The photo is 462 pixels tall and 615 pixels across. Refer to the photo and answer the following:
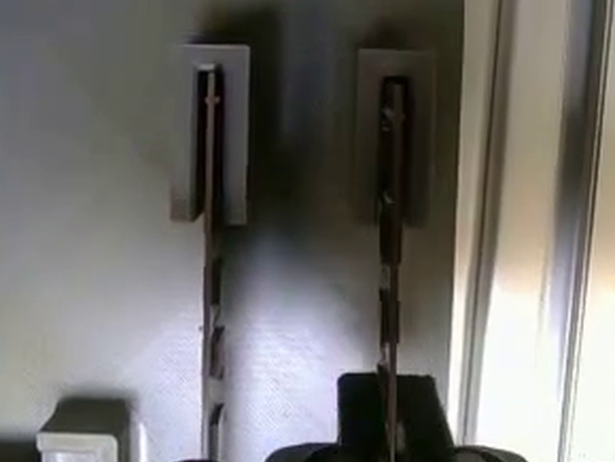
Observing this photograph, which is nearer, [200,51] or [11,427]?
[200,51]

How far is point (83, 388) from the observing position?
19.6cm

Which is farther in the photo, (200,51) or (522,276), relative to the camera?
(522,276)

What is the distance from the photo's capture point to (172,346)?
19.4cm

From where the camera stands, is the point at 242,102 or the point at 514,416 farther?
the point at 514,416

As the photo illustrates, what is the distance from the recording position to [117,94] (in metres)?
0.182

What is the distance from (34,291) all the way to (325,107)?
0.077m

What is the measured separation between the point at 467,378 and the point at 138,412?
0.250 feet

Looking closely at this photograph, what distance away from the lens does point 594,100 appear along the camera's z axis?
18.6 cm

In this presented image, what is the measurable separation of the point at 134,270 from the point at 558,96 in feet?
0.337

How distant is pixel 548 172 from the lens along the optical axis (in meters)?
0.189

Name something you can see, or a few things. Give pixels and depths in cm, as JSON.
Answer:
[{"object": "outer ram", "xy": [389, 217], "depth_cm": 17.3}, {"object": "grey parts holder", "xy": [32, 261], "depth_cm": 19.0}]

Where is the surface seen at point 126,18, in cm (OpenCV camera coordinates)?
(-3.9, -4.6, 17.9)

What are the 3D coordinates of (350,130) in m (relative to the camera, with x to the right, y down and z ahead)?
(0.010, -0.022, 0.183)

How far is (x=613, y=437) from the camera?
20.3 cm

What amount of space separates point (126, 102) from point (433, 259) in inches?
3.02

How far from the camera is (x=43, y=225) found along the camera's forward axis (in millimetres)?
188

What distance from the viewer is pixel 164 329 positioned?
7.59 inches
